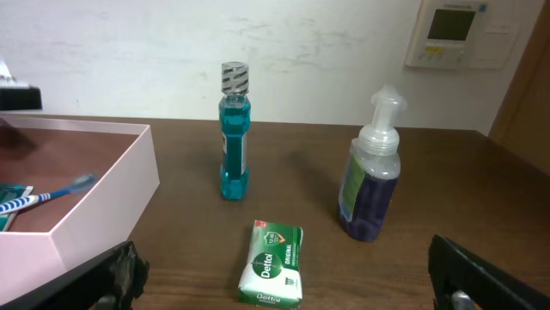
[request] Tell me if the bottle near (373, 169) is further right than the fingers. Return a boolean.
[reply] true
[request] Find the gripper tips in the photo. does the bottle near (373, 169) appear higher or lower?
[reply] higher
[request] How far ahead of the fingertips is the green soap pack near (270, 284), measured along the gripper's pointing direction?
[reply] ~102 millimetres
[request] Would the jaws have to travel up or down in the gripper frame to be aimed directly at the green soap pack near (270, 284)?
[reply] down
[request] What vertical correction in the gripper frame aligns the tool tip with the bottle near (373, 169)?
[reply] down by 66 millimetres
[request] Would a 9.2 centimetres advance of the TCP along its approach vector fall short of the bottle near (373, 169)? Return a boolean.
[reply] true
